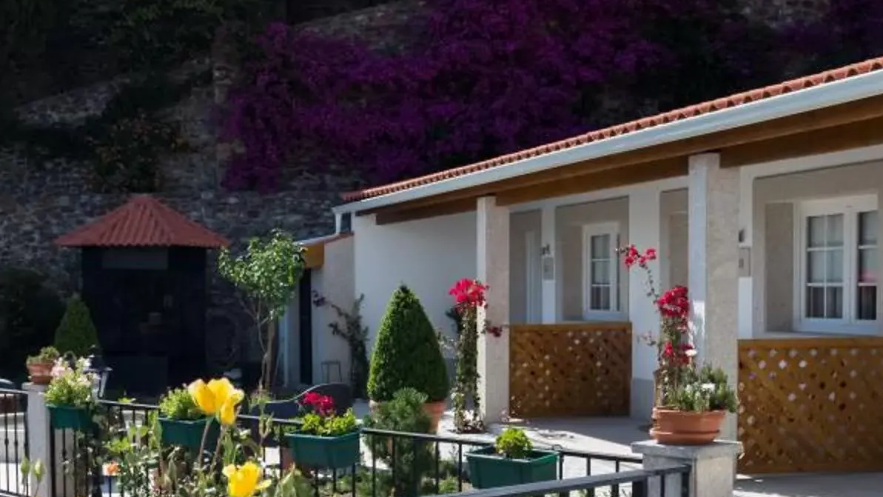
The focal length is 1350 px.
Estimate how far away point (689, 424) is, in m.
5.516
